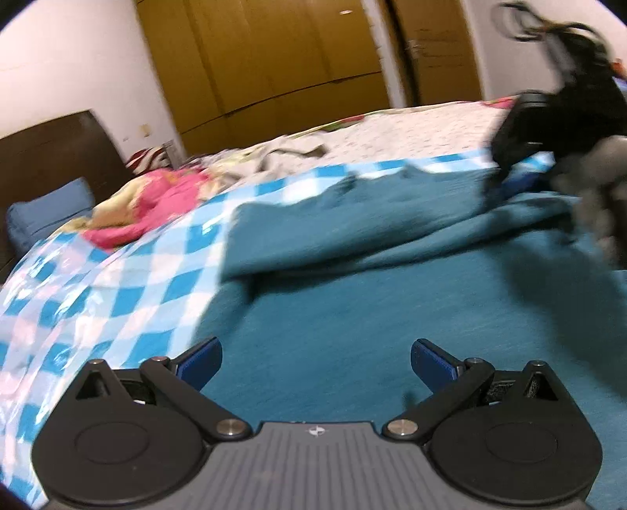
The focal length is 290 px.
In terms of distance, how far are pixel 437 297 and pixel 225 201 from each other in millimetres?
400

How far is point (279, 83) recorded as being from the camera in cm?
173.5

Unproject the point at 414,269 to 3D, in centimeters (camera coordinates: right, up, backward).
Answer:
(8.5, 0.4, -24.3)

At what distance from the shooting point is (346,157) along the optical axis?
52.6cm

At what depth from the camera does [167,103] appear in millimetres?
1747

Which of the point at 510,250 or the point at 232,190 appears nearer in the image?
the point at 510,250

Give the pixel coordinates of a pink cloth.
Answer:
[153, 204]

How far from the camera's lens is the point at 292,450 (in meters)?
0.05

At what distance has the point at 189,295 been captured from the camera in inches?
12.78

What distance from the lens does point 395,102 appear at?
2096mm

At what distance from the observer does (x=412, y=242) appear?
0.26m

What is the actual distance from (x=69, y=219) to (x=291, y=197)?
766 mm

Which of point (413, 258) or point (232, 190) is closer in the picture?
point (413, 258)

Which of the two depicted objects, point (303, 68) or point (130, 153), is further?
point (303, 68)

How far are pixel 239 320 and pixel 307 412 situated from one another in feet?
0.36

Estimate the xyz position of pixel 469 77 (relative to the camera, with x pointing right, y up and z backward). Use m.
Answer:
(1.465, 1.872, -2.021)

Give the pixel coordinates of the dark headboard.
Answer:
(54,149)

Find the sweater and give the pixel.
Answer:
(352, 297)

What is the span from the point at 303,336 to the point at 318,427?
0.16 metres

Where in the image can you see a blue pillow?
(42, 219)

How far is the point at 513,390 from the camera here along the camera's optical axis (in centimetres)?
6.8
